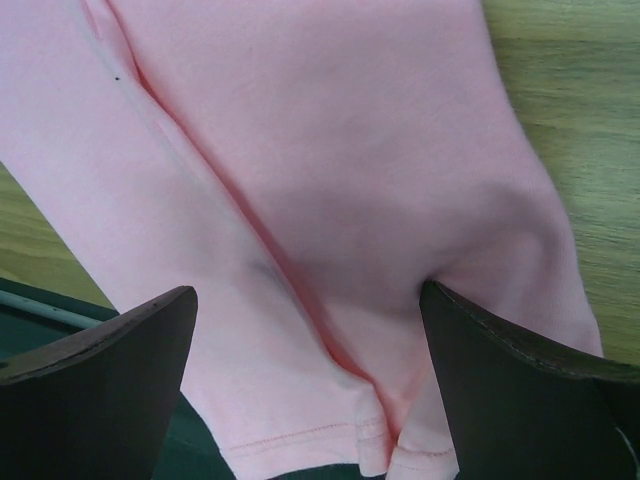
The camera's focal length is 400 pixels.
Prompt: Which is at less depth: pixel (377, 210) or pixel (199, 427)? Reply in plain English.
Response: Pixel (377, 210) is closer.

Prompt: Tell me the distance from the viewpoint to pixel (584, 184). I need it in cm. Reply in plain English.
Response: Around 11.8 cm.

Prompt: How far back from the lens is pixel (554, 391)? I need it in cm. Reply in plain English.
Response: 6.5 cm, roughly.

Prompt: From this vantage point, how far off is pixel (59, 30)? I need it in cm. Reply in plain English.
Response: Maybe 15.0 cm.

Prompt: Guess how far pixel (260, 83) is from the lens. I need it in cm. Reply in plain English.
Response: That's 13.6 cm.

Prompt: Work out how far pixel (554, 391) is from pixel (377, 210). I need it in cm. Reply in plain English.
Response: Just about 8.4 cm.

